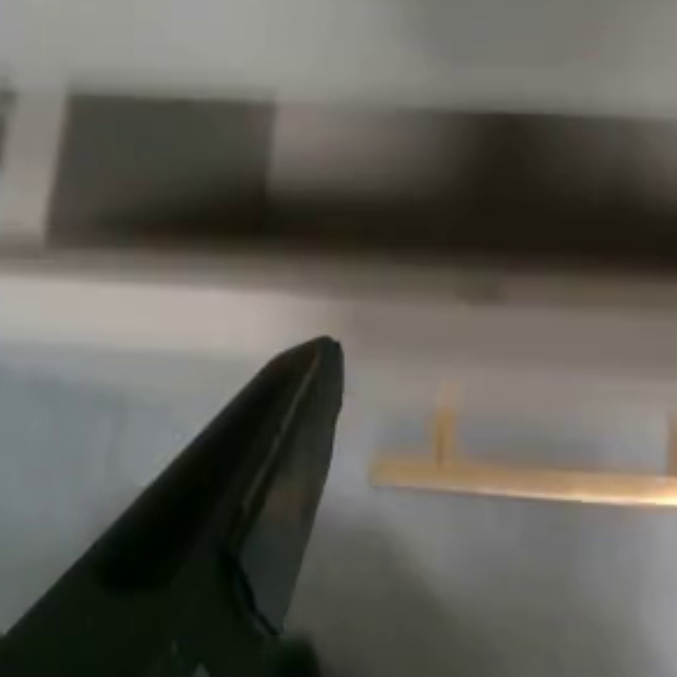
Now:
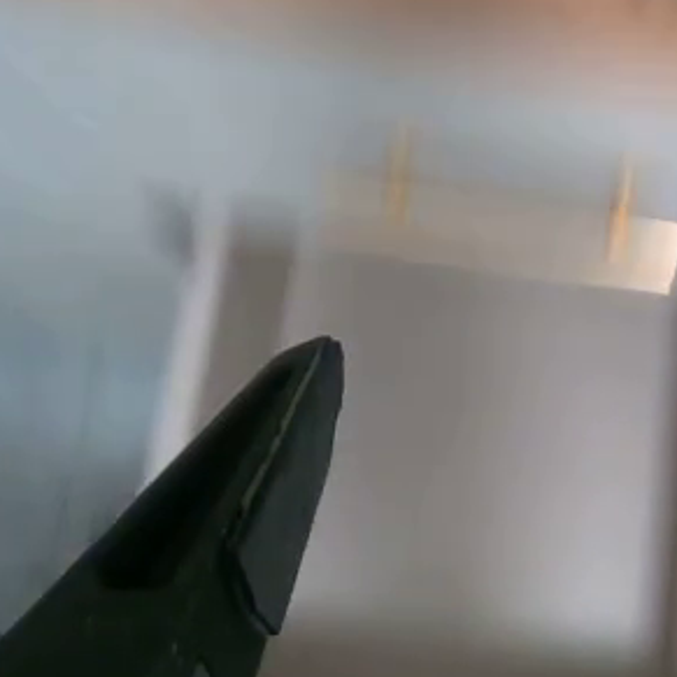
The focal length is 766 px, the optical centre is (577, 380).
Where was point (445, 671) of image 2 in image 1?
out of view
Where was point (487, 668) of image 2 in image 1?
out of view
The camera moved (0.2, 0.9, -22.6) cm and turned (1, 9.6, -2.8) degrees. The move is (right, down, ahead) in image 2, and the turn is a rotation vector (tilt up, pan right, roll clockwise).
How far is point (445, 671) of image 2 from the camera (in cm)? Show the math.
Match in image 1: out of view, so can't triangulate
Depth ~ 56.0 cm
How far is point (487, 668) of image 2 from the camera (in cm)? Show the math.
Match in image 1: out of view, so can't triangulate
Depth ~ 56.3 cm
